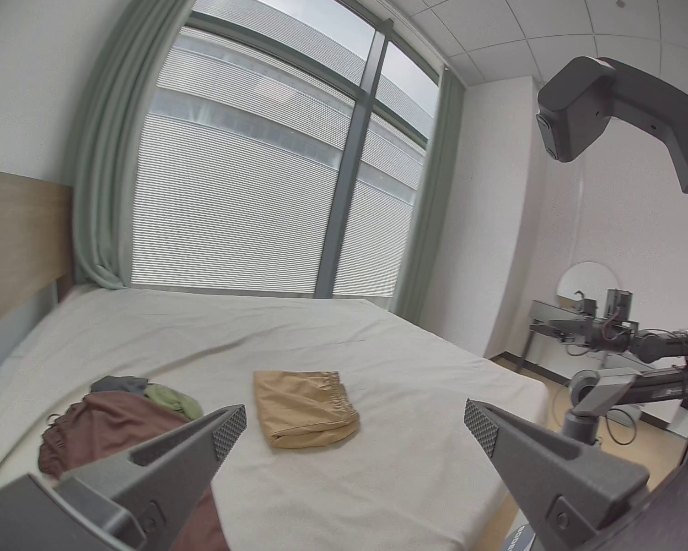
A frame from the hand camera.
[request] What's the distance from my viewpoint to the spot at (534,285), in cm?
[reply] It's 213.5cm away.
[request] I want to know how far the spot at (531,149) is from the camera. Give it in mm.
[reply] 1701mm, roughly.
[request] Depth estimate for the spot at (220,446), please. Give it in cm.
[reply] Roughly 6.7cm.
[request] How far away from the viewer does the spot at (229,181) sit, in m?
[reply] Its depth is about 1.309m.
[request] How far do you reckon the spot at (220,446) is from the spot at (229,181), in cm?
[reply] Around 153.6cm, point to point.
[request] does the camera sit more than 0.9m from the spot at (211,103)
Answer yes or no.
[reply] Yes
